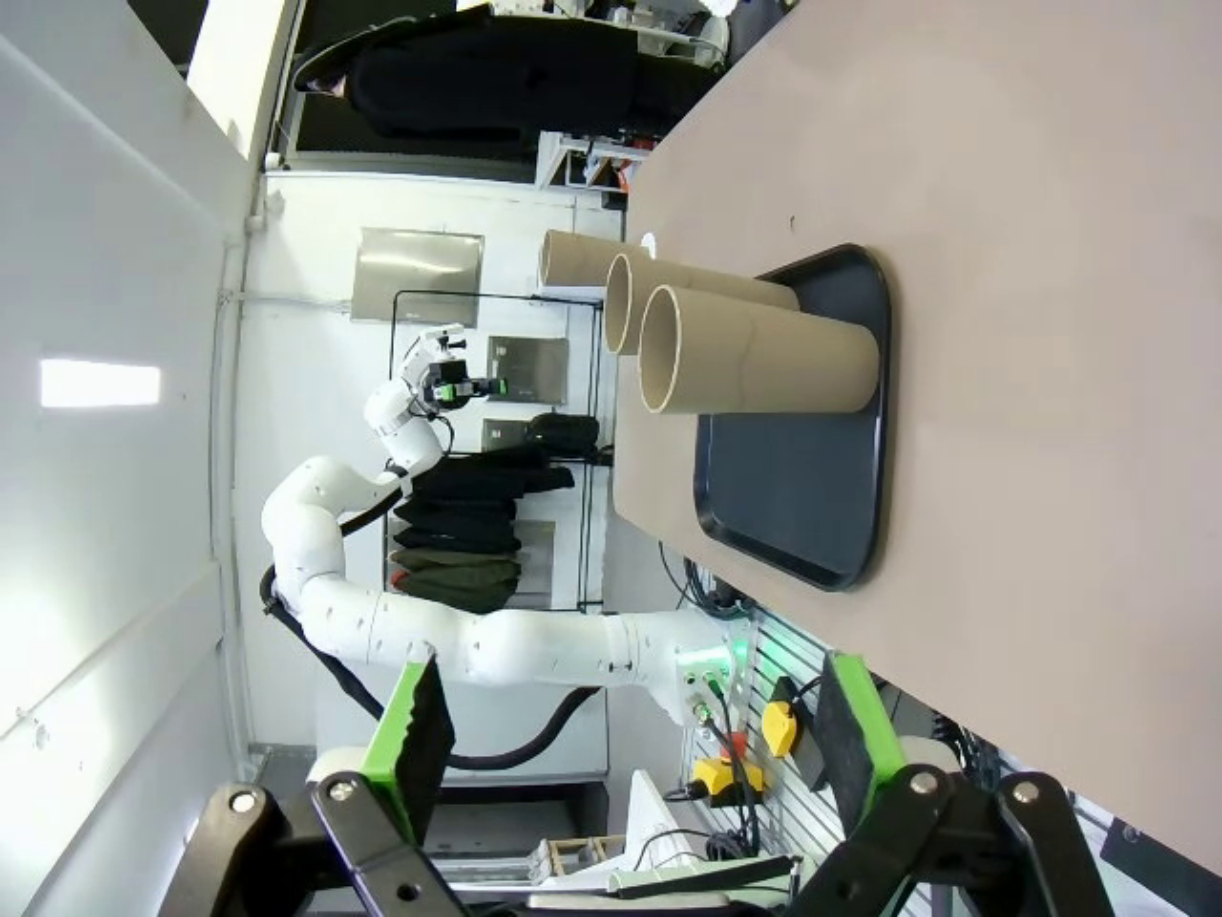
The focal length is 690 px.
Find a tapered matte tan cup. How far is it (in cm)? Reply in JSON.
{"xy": [718, 354], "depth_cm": 42.1}
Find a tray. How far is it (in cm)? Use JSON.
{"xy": [787, 482], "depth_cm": 60.2}
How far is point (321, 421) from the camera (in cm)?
396.8
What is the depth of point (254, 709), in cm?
412.1
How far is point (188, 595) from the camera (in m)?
3.19
